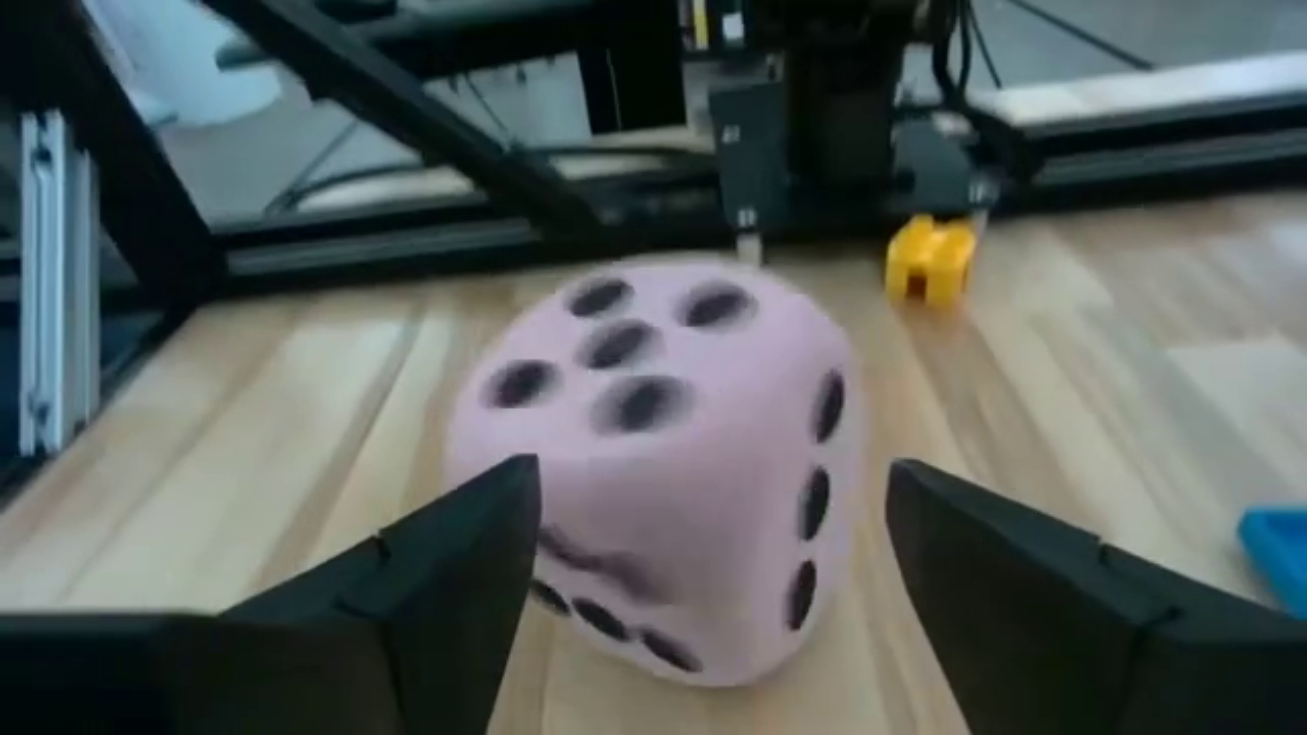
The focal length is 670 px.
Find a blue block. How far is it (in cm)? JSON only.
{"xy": [1273, 527], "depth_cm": 17.2}
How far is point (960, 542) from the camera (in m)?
0.085
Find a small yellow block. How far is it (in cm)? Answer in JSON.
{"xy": [932, 246], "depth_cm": 28.2}
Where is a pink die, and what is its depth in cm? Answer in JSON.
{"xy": [668, 378], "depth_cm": 12.8}
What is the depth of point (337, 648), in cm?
5.1
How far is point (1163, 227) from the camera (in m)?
0.303
